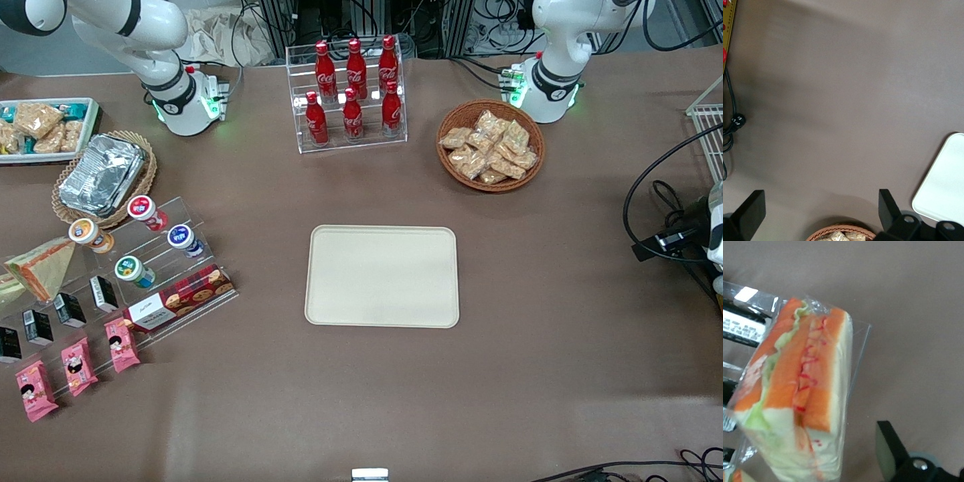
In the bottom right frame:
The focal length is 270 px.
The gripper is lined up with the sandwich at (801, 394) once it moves 0.003 meters right and 0.031 meters up.
